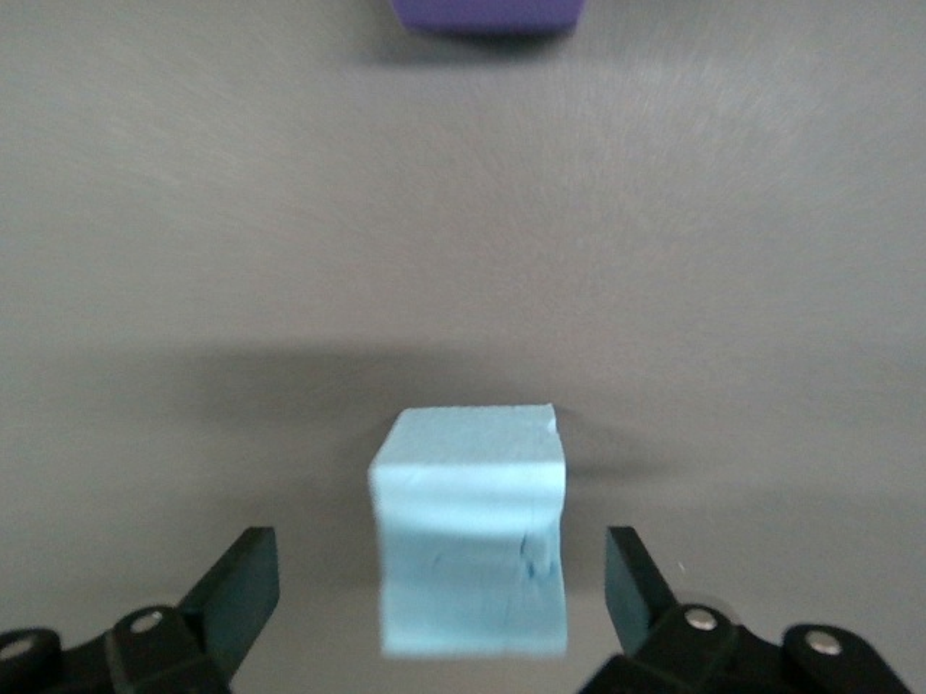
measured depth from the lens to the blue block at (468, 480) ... 0.157 m.
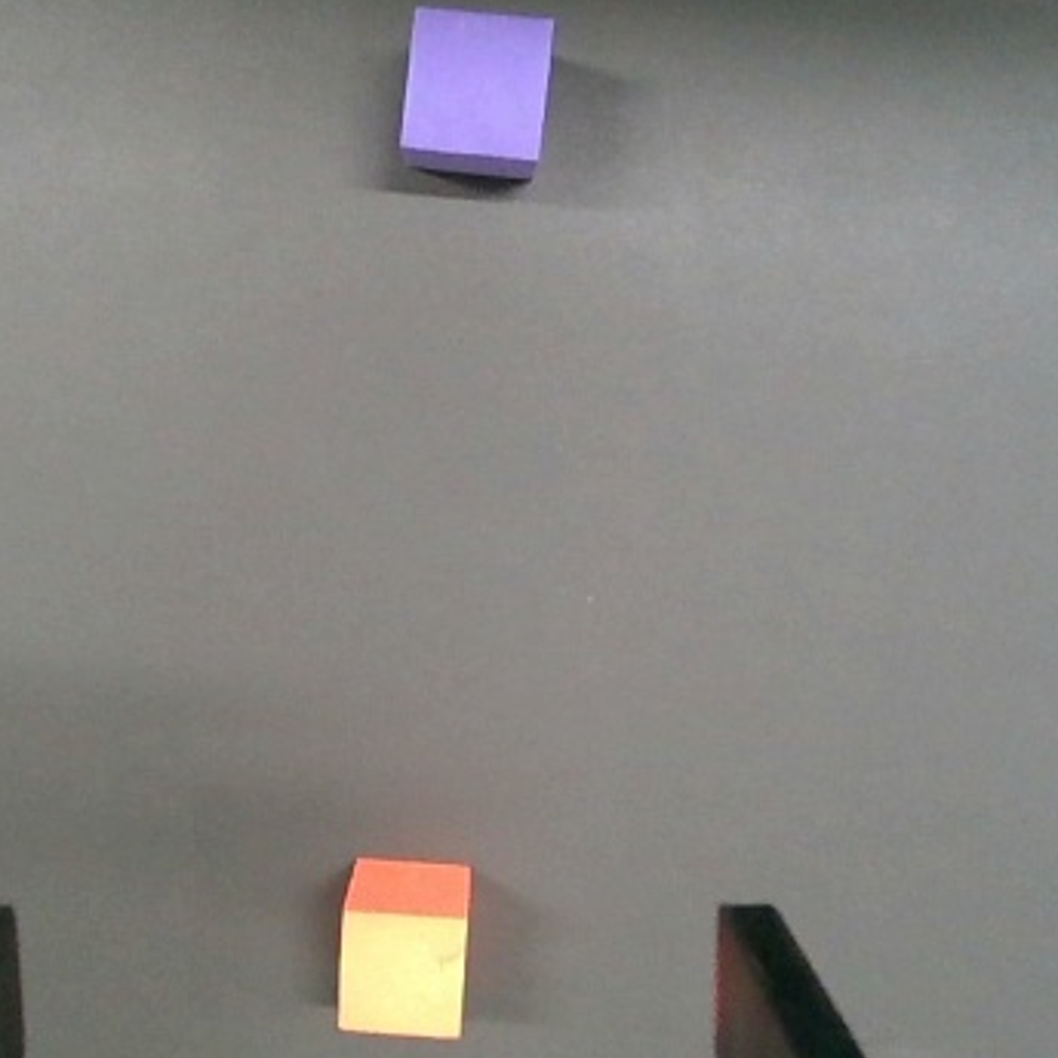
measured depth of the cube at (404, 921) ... 0.573 m.
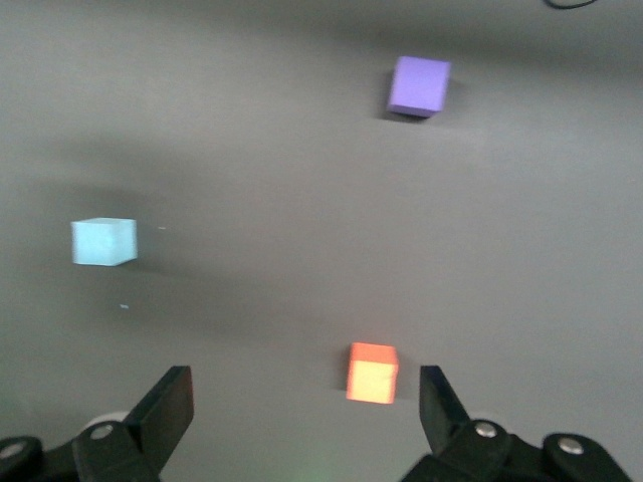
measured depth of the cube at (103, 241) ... 0.559 m.
